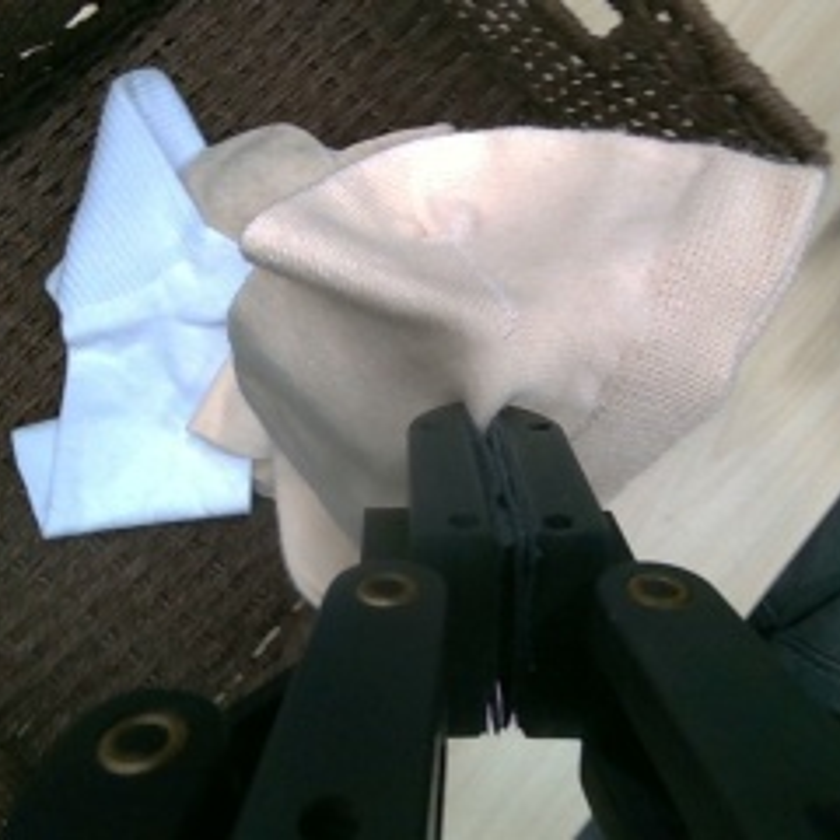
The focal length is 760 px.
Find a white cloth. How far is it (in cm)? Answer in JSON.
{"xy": [120, 470], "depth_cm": 31.1}
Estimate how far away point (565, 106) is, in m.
0.356
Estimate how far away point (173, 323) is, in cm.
31.8
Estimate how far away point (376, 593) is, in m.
0.072
